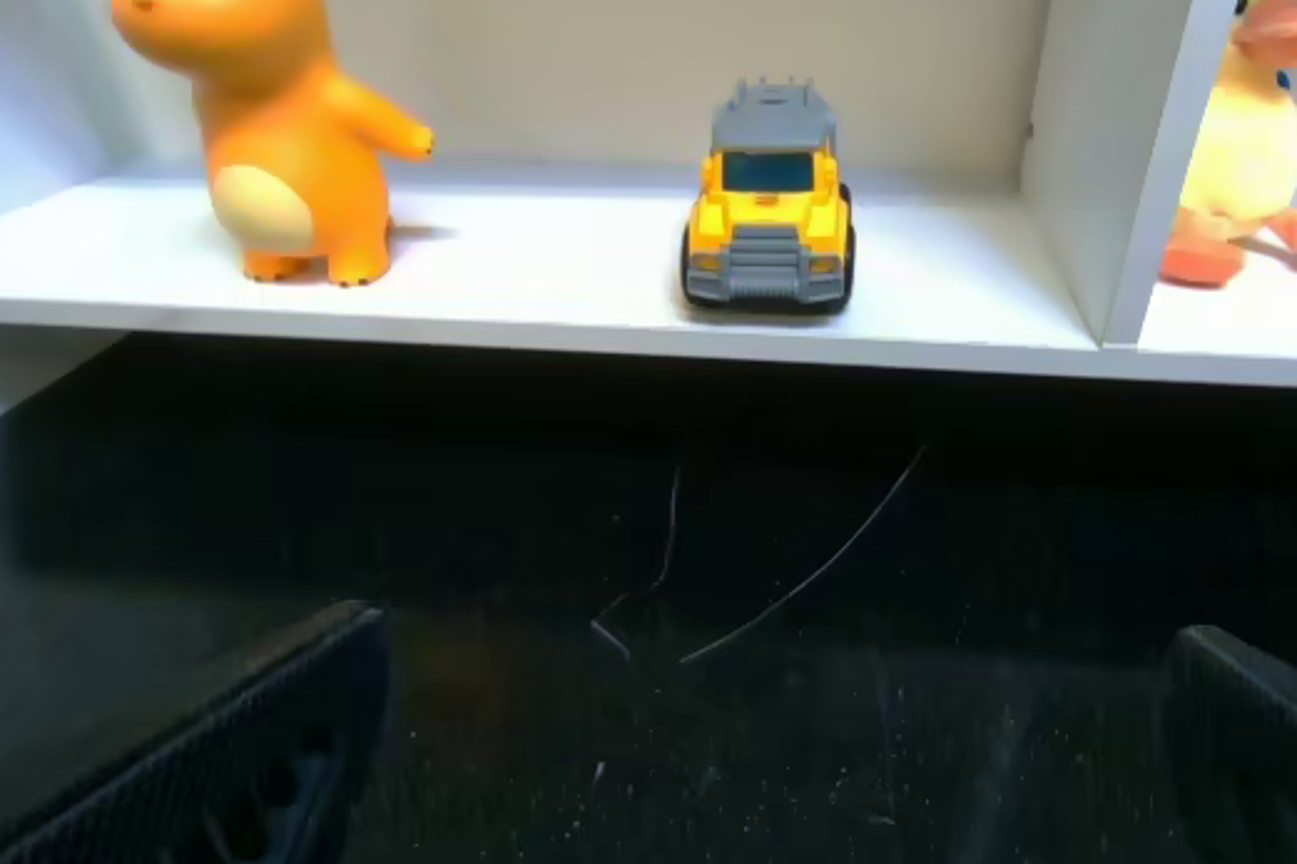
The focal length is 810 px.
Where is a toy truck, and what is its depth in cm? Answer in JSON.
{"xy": [767, 237], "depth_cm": 27.4}
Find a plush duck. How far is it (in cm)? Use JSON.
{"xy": [1250, 153], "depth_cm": 31.7}
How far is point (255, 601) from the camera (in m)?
0.31
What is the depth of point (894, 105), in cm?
42.3
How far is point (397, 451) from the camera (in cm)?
39.1
